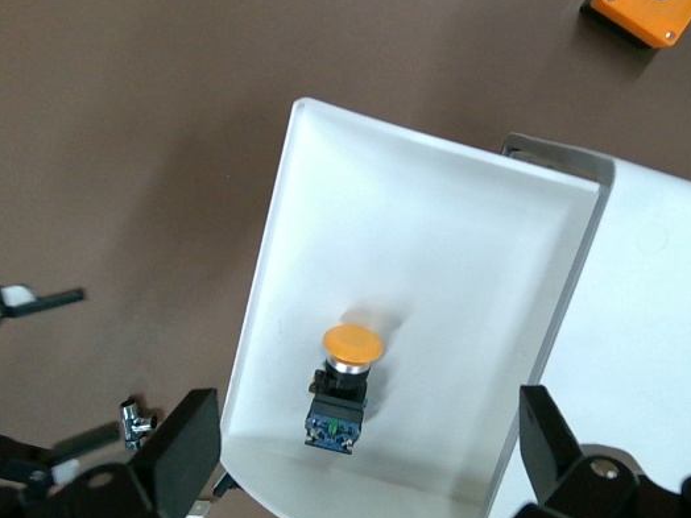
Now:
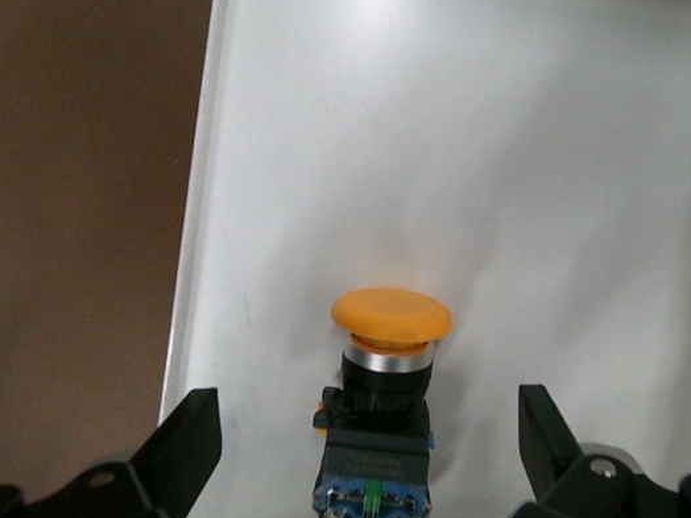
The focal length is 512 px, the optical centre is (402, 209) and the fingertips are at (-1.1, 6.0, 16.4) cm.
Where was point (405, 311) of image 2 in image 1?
[357, 345]
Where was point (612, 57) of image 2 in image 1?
[486, 223]
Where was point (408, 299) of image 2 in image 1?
[361, 336]
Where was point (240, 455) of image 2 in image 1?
[270, 395]
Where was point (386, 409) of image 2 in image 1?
[344, 388]
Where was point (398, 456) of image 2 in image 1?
[347, 410]
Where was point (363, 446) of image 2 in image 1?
[331, 403]
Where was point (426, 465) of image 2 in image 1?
[361, 415]
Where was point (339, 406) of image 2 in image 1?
[322, 381]
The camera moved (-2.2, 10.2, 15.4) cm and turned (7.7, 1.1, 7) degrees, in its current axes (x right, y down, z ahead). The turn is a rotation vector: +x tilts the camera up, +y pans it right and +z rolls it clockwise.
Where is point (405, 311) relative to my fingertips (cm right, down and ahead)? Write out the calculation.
In image 1: (357, 345)
Lens distortion: small
With the camera's turn undone = (357, 345) rotated by (-7.7, -1.1, -7) degrees = (367, 427)
Shift in y = 427 - 311 = 116 px
Pixels from centre = 427 - 209 = 218 px
Depth = (focal length * move down - pixels from centre * move ahead) / shift = (512 * 10.2 - 218 * 15.4) / 116 = (5222.4 - 3357.2) / 116 = 1865.2 / 116 = 16.1 cm
Right of the camera = (x - centre x) * depth / focal length = (405 - 402) * 16.1 / 512 = 0.1 cm
Down from the camera = (y - centre y) * depth / focal length = (311 - 209) * 16.1 / 512 = 3.2 cm
Offset = (right, down, depth) - fingertips = (0.1, 3.2, 16.1) - (-1.1, 6.0, 16.4) = (1.2, -2.8, -0.3) cm
If I closed now, would that point be between the fingertips? no
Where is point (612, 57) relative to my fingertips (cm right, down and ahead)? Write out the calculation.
In image 1: (486, 223)
Lens distortion: small
With the camera's turn undone = (486, 223) rotated by (-7.7, -1.1, -7) degrees = (482, 282)
Shift in y = 282 - 57 = 225 px
Pixels from centre = 282 - 209 = 73 px
Depth = (focal length * move down - pixels from centre * move ahead) / shift = (512 * 10.2 - 73 * 15.4) / 225 = (5222.4 - 1124.2) / 225 = 4098.2 / 225 = 18.2 cm
Right of the camera = (x - centre x) * depth / focal length = (612 - 402) * 18.2 / 512 = 7.5 cm
Down from the camera = (y - centre y) * depth / focal length = (57 - 209) * 18.2 / 512 = -5.4 cm
Offset = (right, down, depth) - fingertips = (7.5, -5.4, 18.2) - (-1.1, 6.0, 16.4) = (8.6, -11.4, 1.8) cm
If I closed now, would that point be between the fingertips? no
